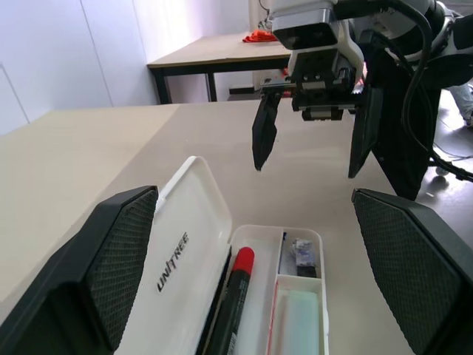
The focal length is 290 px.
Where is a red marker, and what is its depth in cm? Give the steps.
Pixel: (225, 329)
Opposite edges: (223, 299), (243, 305)
Size in pixels = √((243 - 223)² + (305 - 299)²) = 21 px
Actual size ≈ 1.6 cm
Depth = focal length · actual size / size in pixels = 290 · 1.6 / 21 = 22.1 cm
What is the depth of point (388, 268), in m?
0.080
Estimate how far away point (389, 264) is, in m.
0.079
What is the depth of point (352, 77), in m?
0.245
